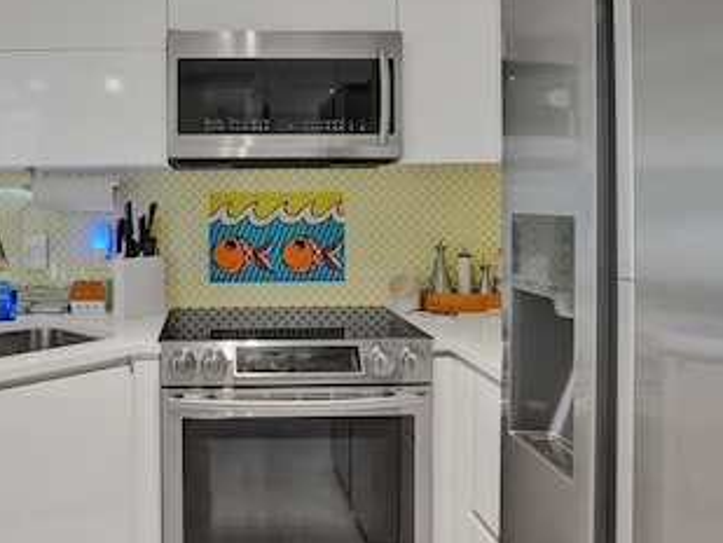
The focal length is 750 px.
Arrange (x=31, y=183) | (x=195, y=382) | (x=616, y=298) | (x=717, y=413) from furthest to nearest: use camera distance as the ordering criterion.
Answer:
(x=31, y=183) > (x=195, y=382) > (x=616, y=298) > (x=717, y=413)

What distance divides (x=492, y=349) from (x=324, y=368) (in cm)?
48

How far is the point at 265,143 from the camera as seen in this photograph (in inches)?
94.0

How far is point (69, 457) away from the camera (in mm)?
1985

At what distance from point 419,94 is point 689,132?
5.71 feet

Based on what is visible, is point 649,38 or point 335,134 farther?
point 335,134

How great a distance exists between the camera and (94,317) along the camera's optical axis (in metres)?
2.51

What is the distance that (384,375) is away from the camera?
2.32m

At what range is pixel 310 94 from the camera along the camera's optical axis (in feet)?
7.92

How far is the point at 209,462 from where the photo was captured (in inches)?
88.8

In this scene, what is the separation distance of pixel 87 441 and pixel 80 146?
939 mm

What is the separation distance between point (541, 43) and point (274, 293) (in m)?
1.85

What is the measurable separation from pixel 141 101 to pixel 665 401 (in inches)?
74.1

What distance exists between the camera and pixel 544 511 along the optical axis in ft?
4.16

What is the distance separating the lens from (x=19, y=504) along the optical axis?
1853 mm

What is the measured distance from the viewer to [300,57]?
7.82ft

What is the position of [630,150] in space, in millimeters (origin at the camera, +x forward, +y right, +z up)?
(972, 317, 151)

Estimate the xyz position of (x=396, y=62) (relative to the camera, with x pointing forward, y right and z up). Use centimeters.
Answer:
(246, 11, 69)

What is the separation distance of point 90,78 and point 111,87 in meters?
0.08

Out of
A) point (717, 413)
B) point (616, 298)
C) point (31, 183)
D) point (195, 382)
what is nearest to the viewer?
point (717, 413)

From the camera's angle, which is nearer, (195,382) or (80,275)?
(195,382)

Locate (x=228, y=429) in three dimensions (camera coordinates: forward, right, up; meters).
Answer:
(2.25, -0.41, -0.46)
